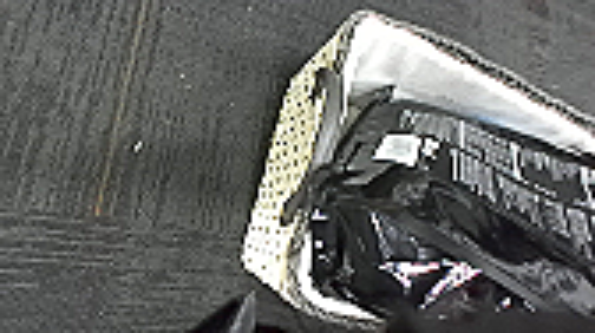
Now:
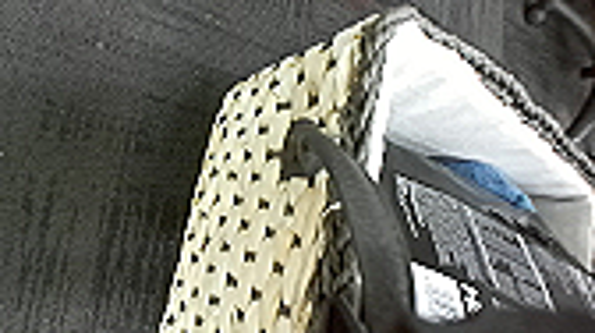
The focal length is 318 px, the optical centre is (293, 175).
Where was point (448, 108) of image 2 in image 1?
[426, 67]
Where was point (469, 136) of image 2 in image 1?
[452, 88]
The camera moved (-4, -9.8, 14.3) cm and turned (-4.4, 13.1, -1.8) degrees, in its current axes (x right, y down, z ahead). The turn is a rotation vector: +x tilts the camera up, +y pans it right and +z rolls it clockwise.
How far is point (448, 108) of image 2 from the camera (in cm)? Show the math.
In image 1: (426, 67)
Lens distortion: small
With the camera's turn undone = (426, 67) rotated by (4.4, -13.1, 1.8) degrees = (353, 50)
Disparity in x = 353 - 448 = -95 px
Pixels from centre = 353 - 293 = 60 px
Depth = (focal length * move right - pixels from centre * move ahead) / disparity = (318 * (-4) - 60 * 14.3) / (-95) = (-1272 - 858) / (-95) = -2130 / (-95) = 22.4 cm
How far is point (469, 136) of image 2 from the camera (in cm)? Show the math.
In image 1: (452, 88)
Lens distortion: small
With the camera's turn undone = (452, 88) rotated by (4.4, -13.1, 1.8) degrees = (374, 73)
Disparity in x = 374 - 469 = -95 px
Pixels from centre = 374 - 293 = 81 px
Depth = (focal length * move right - pixels from centre * move ahead) / disparity = (318 * (-4) - 81 * 14.3) / (-95) = (-1272 - 1158.3) / (-95) = -2430.3 / (-95) = 25.6 cm
